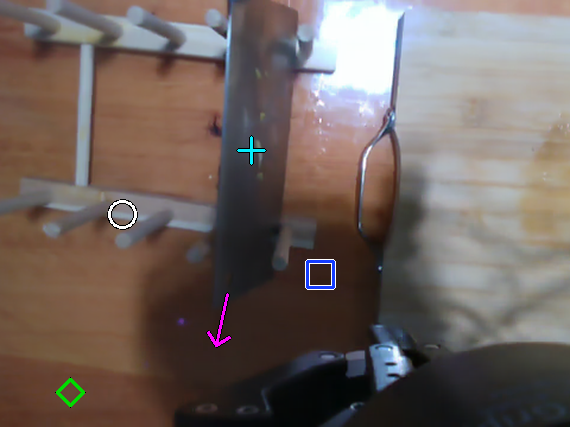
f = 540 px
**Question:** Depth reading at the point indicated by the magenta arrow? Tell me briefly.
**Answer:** 416 millimeters or so.

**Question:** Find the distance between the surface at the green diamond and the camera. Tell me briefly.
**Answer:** Estimated at 429 millimeters.

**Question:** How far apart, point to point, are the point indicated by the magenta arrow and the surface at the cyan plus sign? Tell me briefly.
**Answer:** My estimate is 171 millimeters.

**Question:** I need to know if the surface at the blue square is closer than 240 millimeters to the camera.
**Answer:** no

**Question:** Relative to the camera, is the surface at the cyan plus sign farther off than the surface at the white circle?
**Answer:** no

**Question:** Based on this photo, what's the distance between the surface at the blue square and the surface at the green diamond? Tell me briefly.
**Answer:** About 219 millimeters apart.

